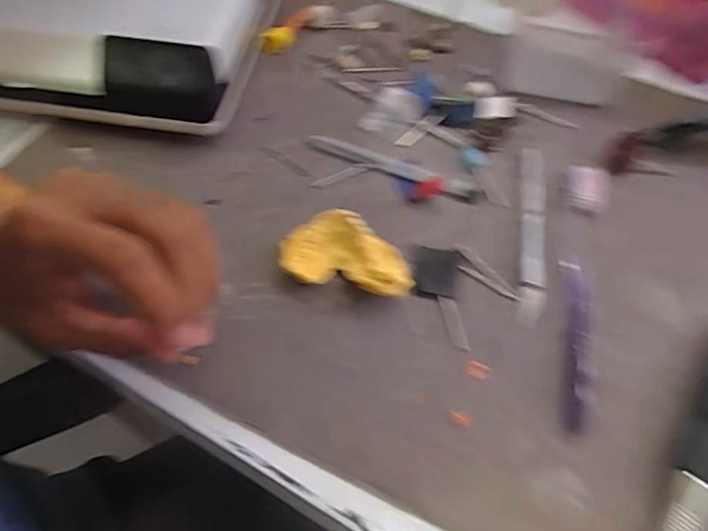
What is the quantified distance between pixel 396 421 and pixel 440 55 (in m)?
0.305

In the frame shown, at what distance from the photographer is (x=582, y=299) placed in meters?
0.307

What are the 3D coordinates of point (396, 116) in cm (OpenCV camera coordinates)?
(3.2, -11.1, 36.9)

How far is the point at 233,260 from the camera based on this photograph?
1.008ft

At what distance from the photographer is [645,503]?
0.246m

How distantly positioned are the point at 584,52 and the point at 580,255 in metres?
0.188

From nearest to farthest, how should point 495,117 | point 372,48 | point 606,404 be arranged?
point 606,404 → point 495,117 → point 372,48

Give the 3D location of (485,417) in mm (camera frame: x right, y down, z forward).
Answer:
(70, 81, 270)

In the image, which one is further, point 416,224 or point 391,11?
point 391,11

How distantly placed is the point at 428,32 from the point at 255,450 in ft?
1.203

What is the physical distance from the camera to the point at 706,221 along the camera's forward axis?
349 mm

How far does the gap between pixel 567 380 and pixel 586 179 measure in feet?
0.483

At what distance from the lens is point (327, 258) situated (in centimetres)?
29.9

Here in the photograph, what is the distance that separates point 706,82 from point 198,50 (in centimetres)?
41.6

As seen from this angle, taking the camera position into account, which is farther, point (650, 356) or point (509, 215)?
point (509, 215)

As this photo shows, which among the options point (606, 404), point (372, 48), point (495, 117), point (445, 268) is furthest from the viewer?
point (372, 48)

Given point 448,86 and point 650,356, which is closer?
point 650,356

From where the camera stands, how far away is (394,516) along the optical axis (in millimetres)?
244

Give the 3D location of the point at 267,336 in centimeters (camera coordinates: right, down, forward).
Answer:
(-4.9, 4.0, 28.3)

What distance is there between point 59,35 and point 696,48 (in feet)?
1.575

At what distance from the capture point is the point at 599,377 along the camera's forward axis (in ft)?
0.929

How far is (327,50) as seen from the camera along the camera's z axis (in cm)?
41.5

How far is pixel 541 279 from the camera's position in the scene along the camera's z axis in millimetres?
309
